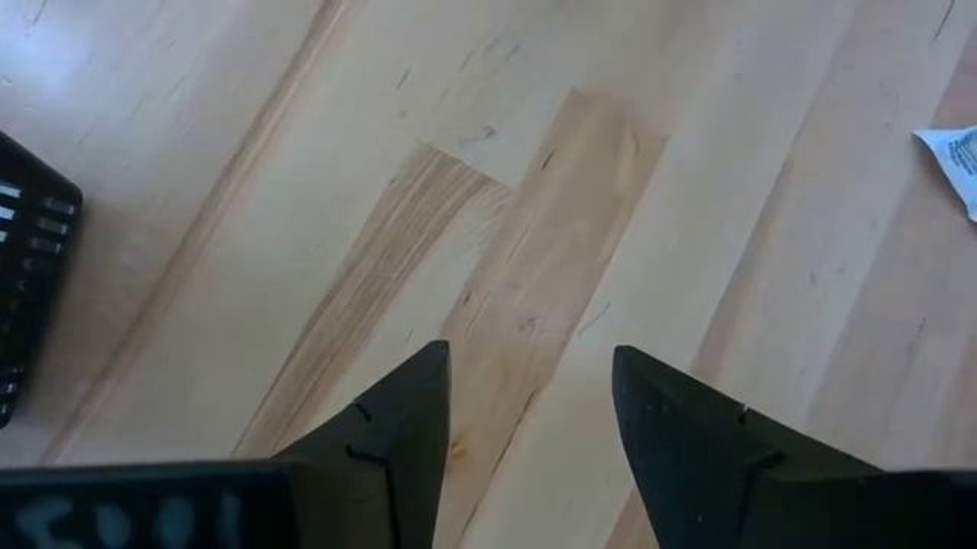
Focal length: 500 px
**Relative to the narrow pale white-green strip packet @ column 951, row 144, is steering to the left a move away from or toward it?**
away from

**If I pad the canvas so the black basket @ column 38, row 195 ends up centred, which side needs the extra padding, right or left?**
left

